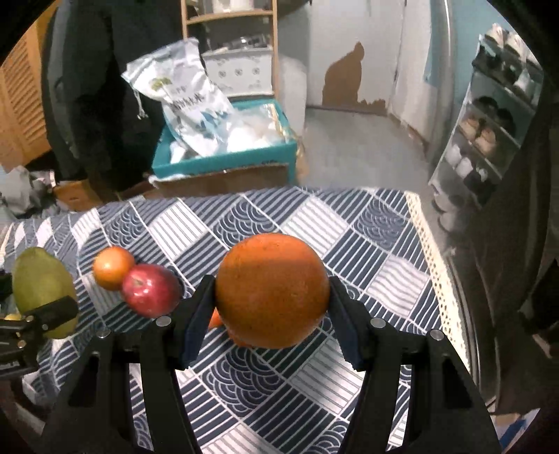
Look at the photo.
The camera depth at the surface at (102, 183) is 0.726 m.
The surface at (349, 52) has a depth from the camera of 1.044 m.
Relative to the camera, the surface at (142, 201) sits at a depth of 0.326 m.
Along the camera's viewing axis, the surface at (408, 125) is 1.257 m out.
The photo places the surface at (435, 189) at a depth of 0.888 m.
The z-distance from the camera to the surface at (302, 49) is 0.729 m.
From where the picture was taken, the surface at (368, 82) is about 1.220 m away.
